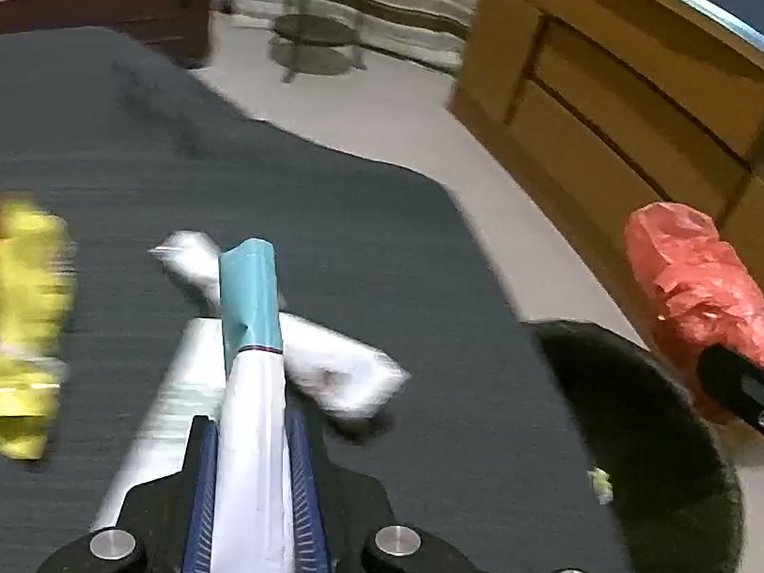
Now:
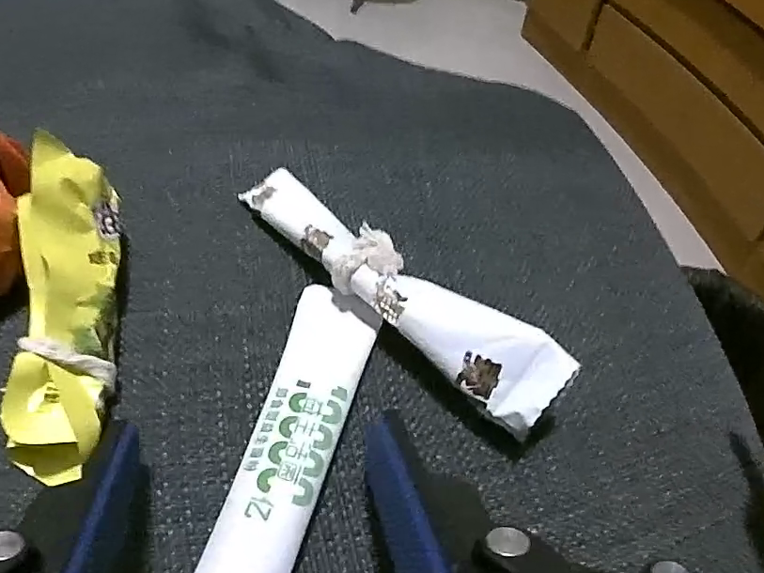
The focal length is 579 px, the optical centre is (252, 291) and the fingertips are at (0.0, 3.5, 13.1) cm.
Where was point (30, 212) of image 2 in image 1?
[7, 253]
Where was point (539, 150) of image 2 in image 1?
[407, 227]
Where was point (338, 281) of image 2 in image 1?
[223, 314]
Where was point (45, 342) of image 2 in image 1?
[8, 348]
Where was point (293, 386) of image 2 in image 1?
[181, 385]
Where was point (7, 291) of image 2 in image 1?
out of view
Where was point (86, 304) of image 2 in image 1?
[46, 322]
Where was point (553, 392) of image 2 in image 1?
[380, 394]
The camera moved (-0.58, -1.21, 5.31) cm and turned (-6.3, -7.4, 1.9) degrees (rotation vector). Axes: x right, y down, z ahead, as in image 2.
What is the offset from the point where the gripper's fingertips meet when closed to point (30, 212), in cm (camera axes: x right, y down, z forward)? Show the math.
Match in image 1: (7, 253)
Lens distortion: too large to triangulate
Estimated depth ≈ 14.1 cm
Right of the camera ≈ -5.7 cm
Down from the camera ≈ -2.0 cm
From the fingertips = (right, down, depth) - fingertips = (-5.7, -2.0, 14.1) - (0.0, 3.5, 13.1) = (-5.7, -5.5, 1.0) cm
Between the fingers? no
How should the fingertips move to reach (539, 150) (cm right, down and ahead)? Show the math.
Match in image 1: (407, 227)
Lens distortion: too large to triangulate
Estimated depth ≈ 20.6 cm
Right of the camera ≈ 11.5 cm
Down from the camera ≈ -5.6 cm
From the fingertips = (right, down, depth) - fingertips = (11.5, -5.6, 20.6) - (0.0, 3.5, 13.1) = (11.5, -9.1, 7.5) cm
Between the fingers? no
